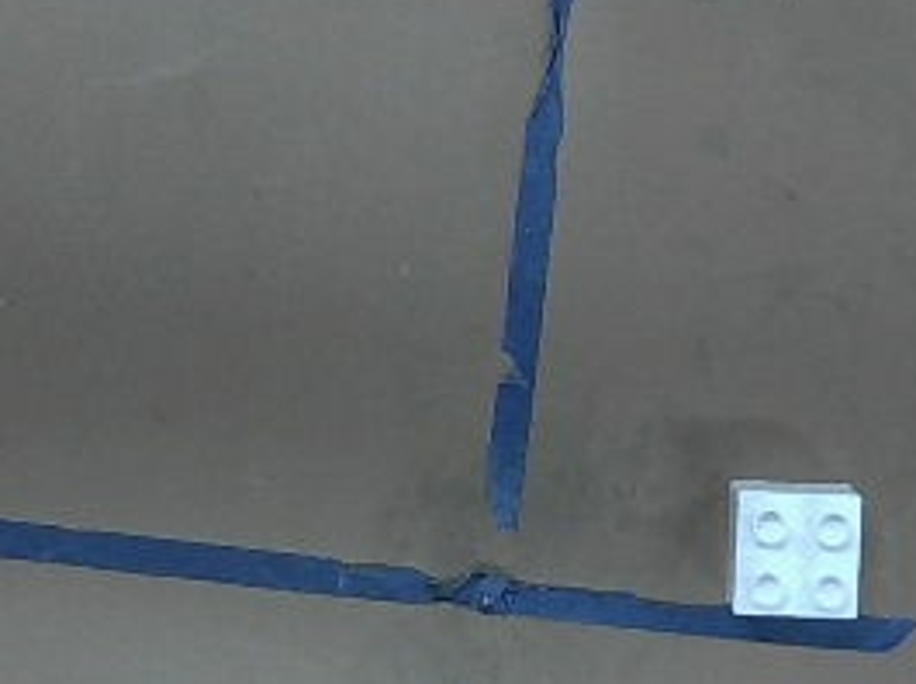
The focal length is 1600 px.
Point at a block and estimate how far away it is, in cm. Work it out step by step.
Position in the image: (800, 533)
Opposite edges: (792, 616), (797, 485)
Size in the image = √((797 − 792)² + (616 − 485)²) = 131 px
Real size ≈ 3.3 cm
Depth = focal length × real size ÷ size in the image = 1600 × 3.3 ÷ 131 = 40.3 cm
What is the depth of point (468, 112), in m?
0.421
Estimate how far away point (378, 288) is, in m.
0.423
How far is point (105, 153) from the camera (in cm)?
42.0
